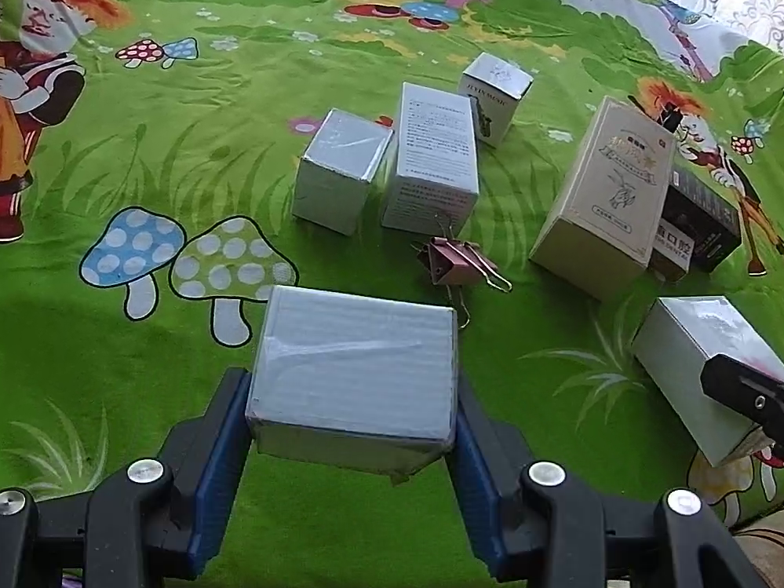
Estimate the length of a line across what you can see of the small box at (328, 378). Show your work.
Physical size ≈ 4.4 cm
Edge pixels: (254, 369), (455, 396)
Size in the image = √((455 - 254)² + (396 - 369)²) = 203 px
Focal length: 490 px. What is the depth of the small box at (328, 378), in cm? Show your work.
Distance from the camera = focal length × physical size / size in the image = 490 × 4.4 / 203 = 10.6 cm
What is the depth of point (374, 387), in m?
0.100
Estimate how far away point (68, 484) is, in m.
0.151
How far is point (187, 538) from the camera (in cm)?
6.7
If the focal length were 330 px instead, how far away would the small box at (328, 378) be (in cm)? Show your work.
Distance from the camera = focal length × physical size / size in the image = 330 × 4.4 / 203 = 7.2 cm
